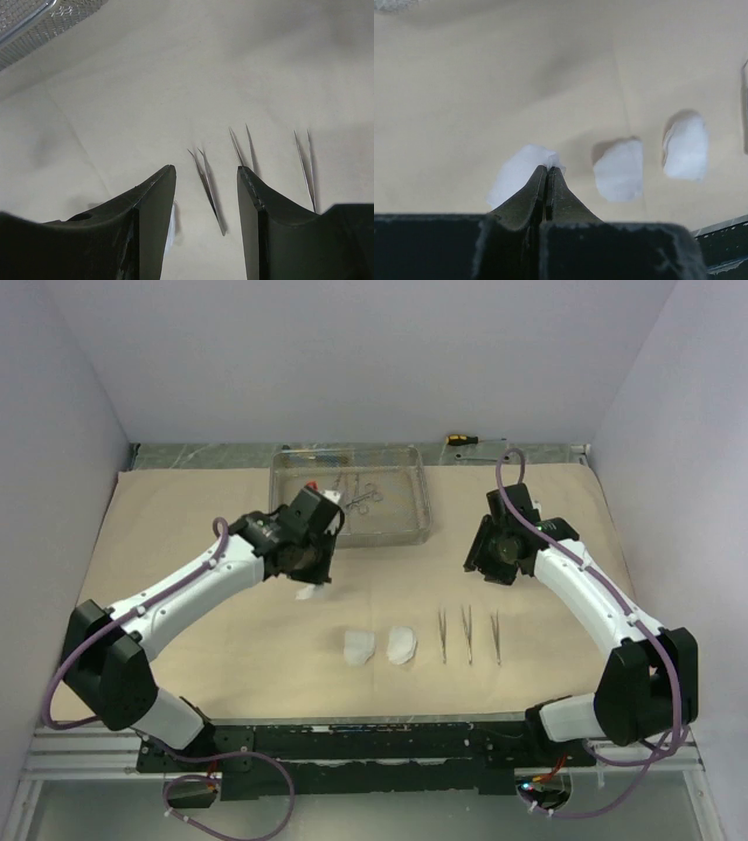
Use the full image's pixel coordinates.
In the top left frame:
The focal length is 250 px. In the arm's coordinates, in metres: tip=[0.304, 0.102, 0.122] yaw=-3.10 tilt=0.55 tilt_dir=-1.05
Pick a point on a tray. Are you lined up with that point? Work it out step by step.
Tray: pixel (10, 29)
Going straight down, the gripper lands at: (241, 117)
Error right in the image ≈ -0.167 m
Error up in the image ≈ 0.078 m
Image right, in the arm's axes = (cos(yaw), sin(yaw)) = (cos(-3.10), sin(-3.10)) = (-0.999, -0.042)
Image up, in the arm's axes = (-sin(yaw), cos(yaw)) = (0.042, -0.999)
Move = error right · image right + error up · image up = -0.167 · (-0.999, -0.042) + 0.078 · (0.042, -0.999) = (0.170, -0.071) m
Goal = tip + move = (0.304, 0.102) + (0.170, -0.071) = (0.474, 0.031) m
Length of the move = √(0.170² + (-0.071)²) = 0.184 m
Lined up (within 0.02 m)? 0.184 ≥ 0.02, so no
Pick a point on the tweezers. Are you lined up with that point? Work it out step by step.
Tweezers: pixel (210, 183)
Going straight down, the gripper lands at: (241, 117)
Error right in the image ≈ -0.032 m
Error up in the image ≈ -0.081 m
Image right, in the arm's axes = (cos(yaw), sin(yaw)) = (cos(-3.10), sin(-3.10)) = (-0.999, -0.042)
Image up, in the arm's axes = (-sin(yaw), cos(yaw)) = (0.042, -0.999)
Move = error right · image right + error up · image up = -0.032 · (-0.999, -0.042) + (-0.081) · (0.042, -0.999) = (0.029, 0.082) m
Goal = tip + move = (0.304, 0.102) + (0.029, 0.082) = (0.333, 0.184) m
Length of the move = √(0.029² + 0.082²) = 0.087 m
Lined up (within 0.02 m)? 0.087 ≥ 0.02, so no
